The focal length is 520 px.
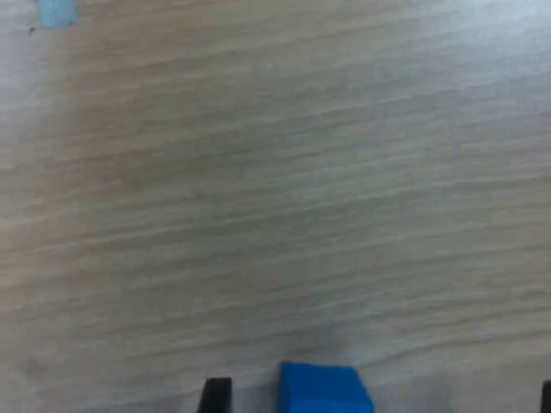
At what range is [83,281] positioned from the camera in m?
0.17

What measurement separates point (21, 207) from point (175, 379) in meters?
0.07

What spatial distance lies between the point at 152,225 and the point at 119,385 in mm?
54

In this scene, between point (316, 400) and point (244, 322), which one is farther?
point (244, 322)

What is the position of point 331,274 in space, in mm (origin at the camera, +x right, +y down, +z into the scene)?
(19, 22, 173)

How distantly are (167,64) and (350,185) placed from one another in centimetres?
6.9

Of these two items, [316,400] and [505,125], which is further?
[505,125]

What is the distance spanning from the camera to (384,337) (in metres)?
0.18

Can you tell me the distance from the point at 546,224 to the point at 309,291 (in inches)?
3.18

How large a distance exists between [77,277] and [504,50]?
0.15 meters

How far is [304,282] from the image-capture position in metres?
0.17

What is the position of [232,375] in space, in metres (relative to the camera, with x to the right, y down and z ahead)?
(-0.014, 0.055, 0.175)

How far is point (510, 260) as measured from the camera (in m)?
0.17

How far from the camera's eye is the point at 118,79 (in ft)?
0.53

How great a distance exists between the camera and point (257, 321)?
0.17 meters

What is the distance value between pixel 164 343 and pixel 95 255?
0.119ft

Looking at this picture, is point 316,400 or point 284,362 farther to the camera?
point 284,362

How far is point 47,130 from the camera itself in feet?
0.54

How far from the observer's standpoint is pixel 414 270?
17.4cm

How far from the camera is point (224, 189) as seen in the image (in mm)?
168

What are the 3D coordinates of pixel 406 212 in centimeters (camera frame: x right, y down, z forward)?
(4.3, 0.2, 17.2)
